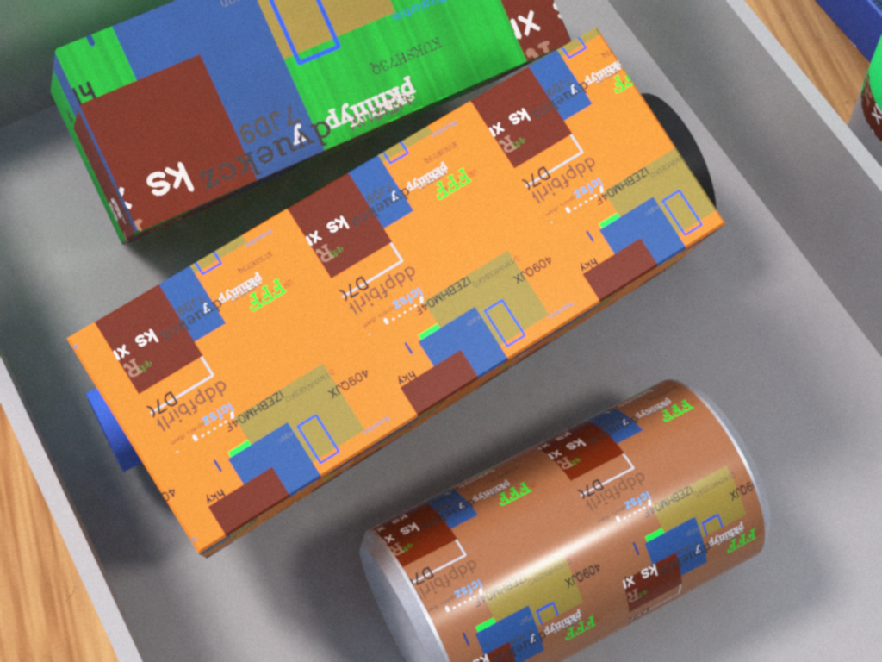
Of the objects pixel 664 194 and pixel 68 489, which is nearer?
pixel 664 194

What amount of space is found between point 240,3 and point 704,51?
18.8 cm

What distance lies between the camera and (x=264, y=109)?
537mm

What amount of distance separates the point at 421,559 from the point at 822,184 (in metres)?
0.212

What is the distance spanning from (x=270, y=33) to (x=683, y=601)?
0.791 ft

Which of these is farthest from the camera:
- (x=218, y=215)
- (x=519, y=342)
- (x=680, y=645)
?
(x=218, y=215)

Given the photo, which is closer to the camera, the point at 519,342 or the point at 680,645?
the point at 519,342

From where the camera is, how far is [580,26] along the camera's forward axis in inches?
26.27

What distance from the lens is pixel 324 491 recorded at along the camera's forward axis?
56.5 centimetres

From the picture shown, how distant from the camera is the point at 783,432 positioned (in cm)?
57.6

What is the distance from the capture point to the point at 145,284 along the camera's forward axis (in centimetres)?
60.6

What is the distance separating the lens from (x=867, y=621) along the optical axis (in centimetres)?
54.2

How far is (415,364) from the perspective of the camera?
0.466 meters

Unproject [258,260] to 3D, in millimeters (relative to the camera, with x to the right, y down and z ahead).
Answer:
(-54, -21, 466)

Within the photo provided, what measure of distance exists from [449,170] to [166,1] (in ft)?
0.682

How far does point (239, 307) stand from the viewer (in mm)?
463

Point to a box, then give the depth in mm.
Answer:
(270,89), 537 mm

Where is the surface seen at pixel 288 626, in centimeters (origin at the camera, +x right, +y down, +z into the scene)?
(-5.2, 10.1, 54.1)
